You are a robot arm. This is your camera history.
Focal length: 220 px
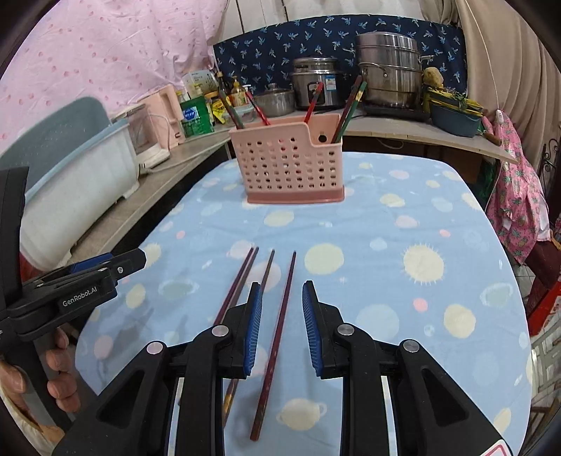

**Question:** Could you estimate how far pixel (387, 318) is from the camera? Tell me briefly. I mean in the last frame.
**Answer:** Looking through the camera, pixel (387, 318) is about 8.0 in away.

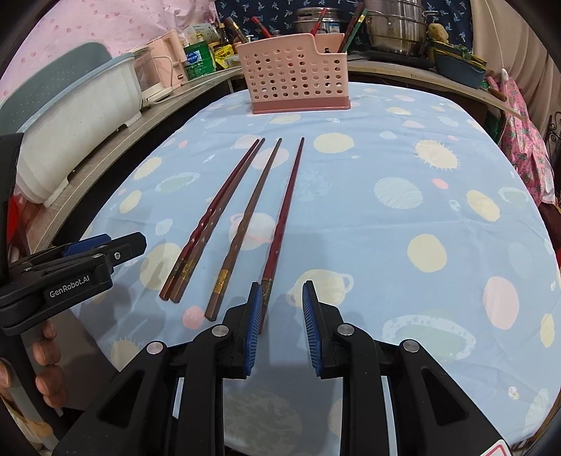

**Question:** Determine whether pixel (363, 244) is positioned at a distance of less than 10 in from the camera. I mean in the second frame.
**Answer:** yep

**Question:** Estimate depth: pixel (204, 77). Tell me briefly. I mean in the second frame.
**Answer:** The z-distance from the camera to pixel (204, 77) is 23.8 in.

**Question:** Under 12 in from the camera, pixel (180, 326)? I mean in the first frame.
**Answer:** yep

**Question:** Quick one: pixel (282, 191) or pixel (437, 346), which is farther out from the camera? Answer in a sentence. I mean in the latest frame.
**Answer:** In terms of distance to the camera, between pixel (437, 346) and pixel (282, 191) the larger belongs to pixel (282, 191).

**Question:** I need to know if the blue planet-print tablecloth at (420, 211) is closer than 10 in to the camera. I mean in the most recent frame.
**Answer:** yep

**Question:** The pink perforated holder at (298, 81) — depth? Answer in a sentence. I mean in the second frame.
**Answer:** The camera sees the pink perforated holder at (298, 81) at a depth of 11.8 in.

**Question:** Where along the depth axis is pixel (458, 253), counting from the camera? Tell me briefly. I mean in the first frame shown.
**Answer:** Pixel (458, 253) sits 9.3 in from the camera.

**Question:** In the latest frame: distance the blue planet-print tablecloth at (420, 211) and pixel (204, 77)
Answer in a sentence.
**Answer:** The real-world distance between the blue planet-print tablecloth at (420, 211) and pixel (204, 77) is approximately 32.3 in.

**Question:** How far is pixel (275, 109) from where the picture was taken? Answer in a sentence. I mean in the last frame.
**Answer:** Seen from the camera, pixel (275, 109) lies at a depth of 13.9 in.

